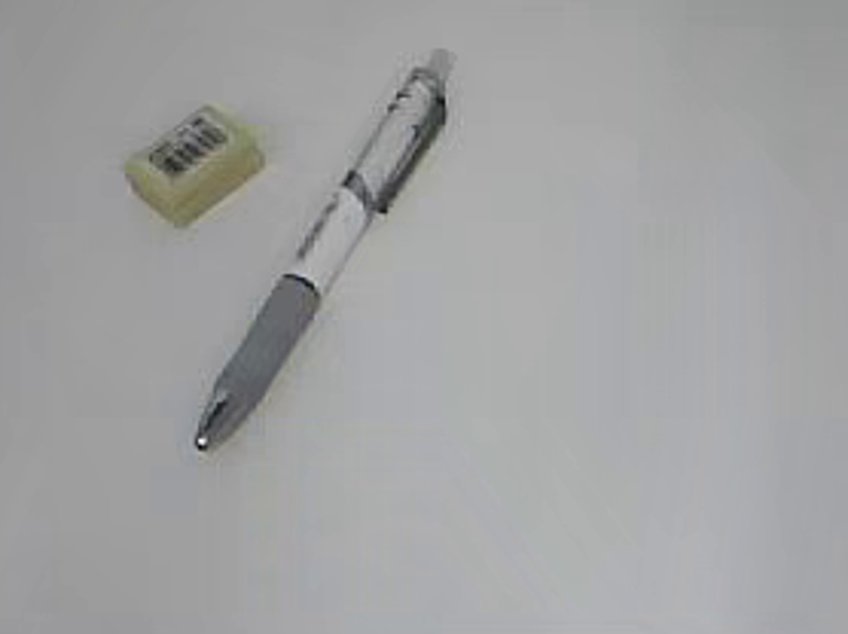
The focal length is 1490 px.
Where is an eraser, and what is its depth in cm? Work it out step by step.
Position in the image: (187, 166)
Edges: (146, 202), (249, 126)
Span in pixels = sqrt((249 - 146)^2 + (202 - 126)^2) = 128 px
True span ≈ 3.6 cm
Depth = focal length * true span / span in pixels = 1490 * 3.6 / 128 = 41.9 cm
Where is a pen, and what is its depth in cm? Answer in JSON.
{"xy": [327, 245], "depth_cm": 40.5}
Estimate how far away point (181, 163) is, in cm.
41.5
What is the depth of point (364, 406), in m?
0.39
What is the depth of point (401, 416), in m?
0.39
